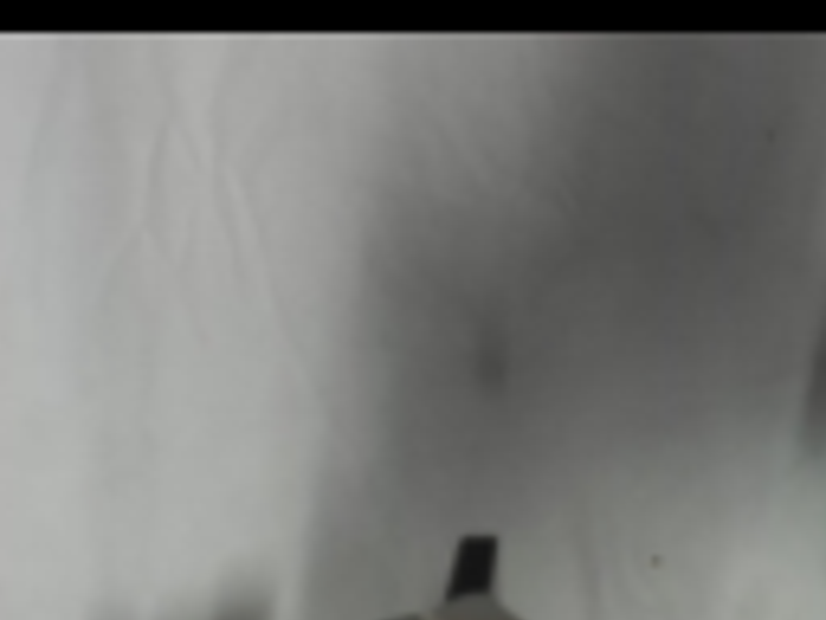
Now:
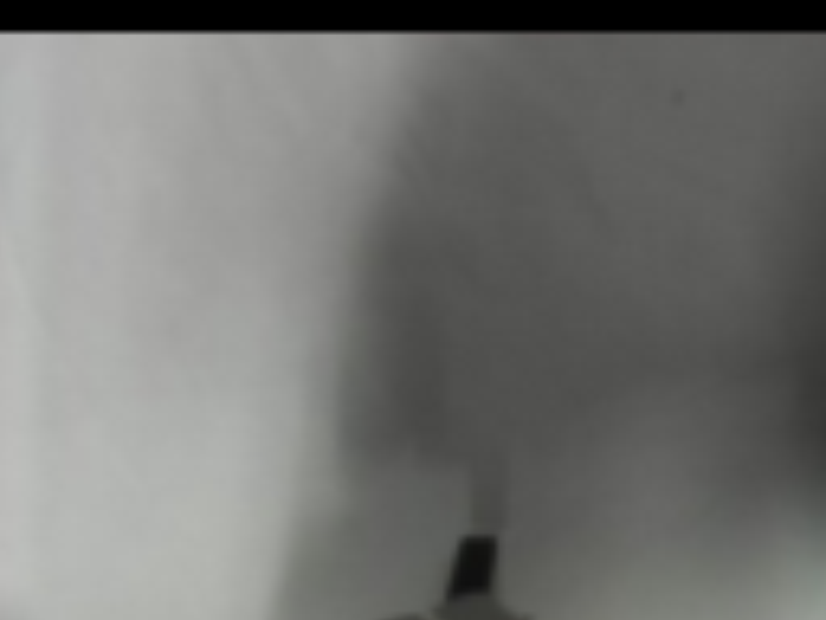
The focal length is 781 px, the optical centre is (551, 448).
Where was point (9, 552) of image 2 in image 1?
[272, 513]
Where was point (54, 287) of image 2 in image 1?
[311, 308]
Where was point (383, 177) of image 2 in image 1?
[554, 210]
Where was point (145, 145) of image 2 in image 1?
[378, 198]
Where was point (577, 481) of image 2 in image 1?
[705, 436]
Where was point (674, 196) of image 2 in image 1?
[774, 210]
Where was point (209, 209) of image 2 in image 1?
[425, 243]
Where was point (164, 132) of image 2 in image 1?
[393, 188]
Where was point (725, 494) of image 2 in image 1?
[822, 440]
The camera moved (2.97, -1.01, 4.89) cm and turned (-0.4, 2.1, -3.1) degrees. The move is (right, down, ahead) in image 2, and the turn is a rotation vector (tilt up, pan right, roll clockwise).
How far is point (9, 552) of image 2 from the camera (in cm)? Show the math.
Match in image 1: (272, 513)
Lens distortion: small
With the camera's turn undone = (272, 513) rotated by (0.4, -2.1, 3.1) degrees = (236, 492)
Disparity in x = 236 − 9 = 227 px
Pixels from centre = 236 − 551 = -315 px
Depth = (focal length × move right − pixels from centre × move ahead) / disparity = (781 × 2.97 − (-315) × 4.89) / 227 = (2319.57 − (-1540.35)) / 227 = 3859.92 / 227 = 17.0 cm
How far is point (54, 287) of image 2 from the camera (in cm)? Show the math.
Match in image 1: (311, 308)
Lens distortion: small
With the camera's turn undone = (311, 308) rotated by (0.4, -2.1, 3.1) degrees = (287, 287)
Disparity in x = 287 − 54 = 233 px
Pixels from centre = 287 − 551 = -264 px
Depth = (focal length × move right − pixels from centre × move ahead) / disparity = (781 × 2.97 − (-264) × 4.89) / 233 = (2319.57 − (-1290.96)) / 233 = 3610.53 / 233 = 15.5 cm
